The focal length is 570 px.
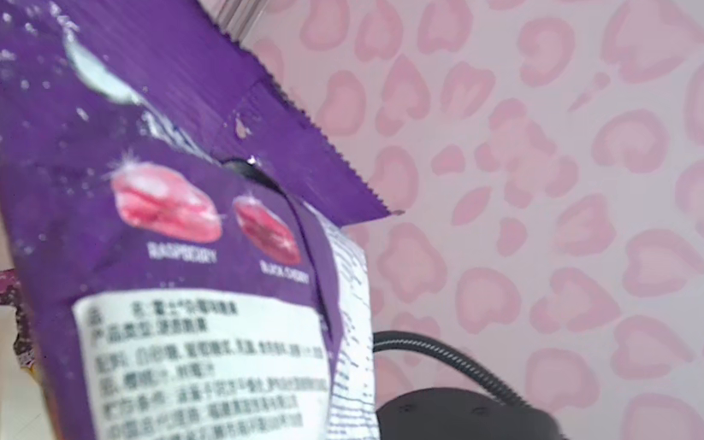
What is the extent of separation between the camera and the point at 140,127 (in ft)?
0.273

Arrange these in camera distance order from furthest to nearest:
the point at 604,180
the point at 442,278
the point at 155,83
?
the point at 442,278 > the point at 604,180 > the point at 155,83

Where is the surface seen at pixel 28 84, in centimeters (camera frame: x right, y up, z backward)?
(-4.2, 1.6, -7.2)

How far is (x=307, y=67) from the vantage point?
761mm

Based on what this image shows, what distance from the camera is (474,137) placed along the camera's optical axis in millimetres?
663

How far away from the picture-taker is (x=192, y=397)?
0.222 feet

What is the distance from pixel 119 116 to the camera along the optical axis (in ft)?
0.263

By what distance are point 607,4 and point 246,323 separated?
60.5cm

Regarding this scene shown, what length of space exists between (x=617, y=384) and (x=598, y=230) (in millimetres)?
144

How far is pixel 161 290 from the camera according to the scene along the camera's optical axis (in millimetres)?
71

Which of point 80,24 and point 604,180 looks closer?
point 80,24

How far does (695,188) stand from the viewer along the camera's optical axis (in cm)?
56.8

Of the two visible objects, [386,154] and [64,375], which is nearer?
[64,375]

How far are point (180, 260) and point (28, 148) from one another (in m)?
0.023

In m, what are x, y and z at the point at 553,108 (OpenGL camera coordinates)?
(0.190, 0.095, -0.624)

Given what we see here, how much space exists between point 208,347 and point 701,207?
58.8 centimetres

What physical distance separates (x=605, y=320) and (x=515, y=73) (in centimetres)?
24.8

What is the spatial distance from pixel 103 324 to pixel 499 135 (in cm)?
61.7

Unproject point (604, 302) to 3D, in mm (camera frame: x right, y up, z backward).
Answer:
(242, -81, -601)

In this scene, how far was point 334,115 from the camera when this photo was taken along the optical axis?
2.448ft

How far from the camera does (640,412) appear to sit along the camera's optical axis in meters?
0.585

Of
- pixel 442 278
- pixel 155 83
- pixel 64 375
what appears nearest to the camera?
pixel 64 375
